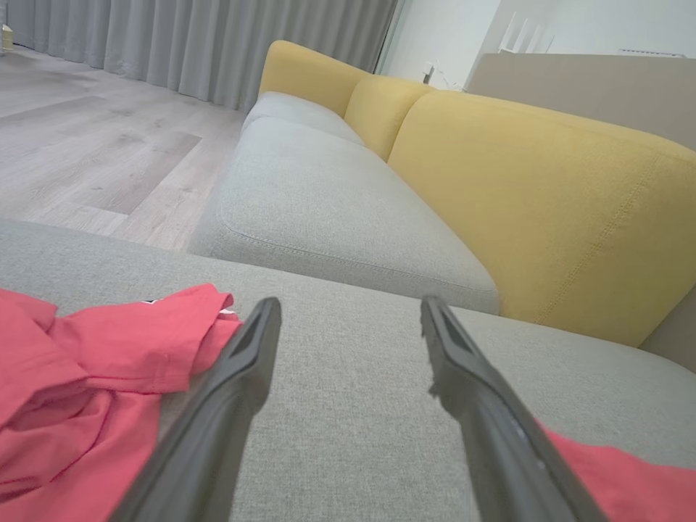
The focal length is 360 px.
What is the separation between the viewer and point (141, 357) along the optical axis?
0.181 meters

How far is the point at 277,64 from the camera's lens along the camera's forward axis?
2.526 metres

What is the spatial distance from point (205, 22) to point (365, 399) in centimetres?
369.1

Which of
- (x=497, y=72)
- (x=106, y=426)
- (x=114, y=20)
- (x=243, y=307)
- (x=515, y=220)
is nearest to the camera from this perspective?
(x=106, y=426)

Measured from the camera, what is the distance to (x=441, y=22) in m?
2.167

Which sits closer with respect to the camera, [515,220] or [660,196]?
[660,196]

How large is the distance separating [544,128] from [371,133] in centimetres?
119.0

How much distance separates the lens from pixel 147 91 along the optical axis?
280.7cm

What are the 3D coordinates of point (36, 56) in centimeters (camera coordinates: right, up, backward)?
(-244.0, 161.2, -270.8)

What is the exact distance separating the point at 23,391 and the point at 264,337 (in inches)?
4.95

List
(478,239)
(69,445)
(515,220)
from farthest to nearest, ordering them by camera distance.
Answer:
(478,239) → (515,220) → (69,445)

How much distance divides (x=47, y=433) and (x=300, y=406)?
0.425 feet

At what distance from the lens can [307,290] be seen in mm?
374

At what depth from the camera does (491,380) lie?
2.86 inches

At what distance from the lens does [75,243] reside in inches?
12.82

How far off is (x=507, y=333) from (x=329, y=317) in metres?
0.236

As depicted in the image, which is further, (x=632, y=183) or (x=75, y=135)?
(x=75, y=135)

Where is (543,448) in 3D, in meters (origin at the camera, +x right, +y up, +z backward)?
(0.034, -0.032, -0.059)

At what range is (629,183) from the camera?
0.559m

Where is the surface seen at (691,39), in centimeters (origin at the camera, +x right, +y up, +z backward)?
(103.2, 67.0, -102.4)

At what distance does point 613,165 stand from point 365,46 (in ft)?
10.913

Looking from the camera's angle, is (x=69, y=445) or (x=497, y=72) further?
(x=497, y=72)

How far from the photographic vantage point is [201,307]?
0.721ft
